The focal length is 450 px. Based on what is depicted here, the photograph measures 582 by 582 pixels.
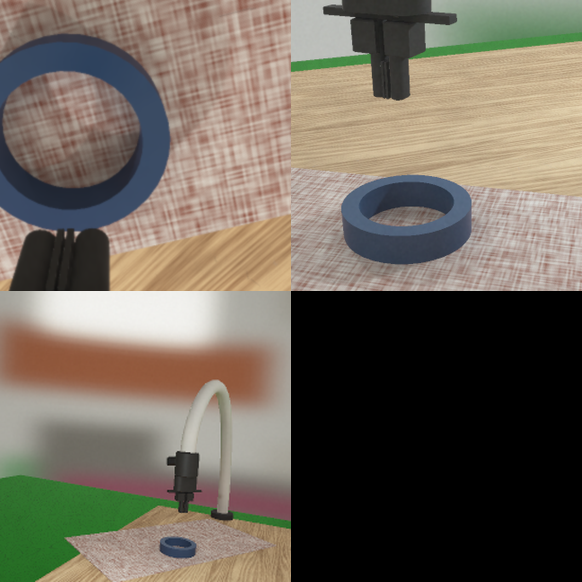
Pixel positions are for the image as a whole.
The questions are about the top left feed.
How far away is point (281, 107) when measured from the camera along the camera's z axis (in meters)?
0.252

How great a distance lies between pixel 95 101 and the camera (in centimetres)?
24.2

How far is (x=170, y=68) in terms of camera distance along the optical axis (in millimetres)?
238

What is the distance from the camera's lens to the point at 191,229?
280 mm

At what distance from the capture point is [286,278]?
0.303 meters

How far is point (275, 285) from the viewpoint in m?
0.304

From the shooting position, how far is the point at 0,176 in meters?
0.230

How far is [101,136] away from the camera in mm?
251

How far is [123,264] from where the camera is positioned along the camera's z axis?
289mm
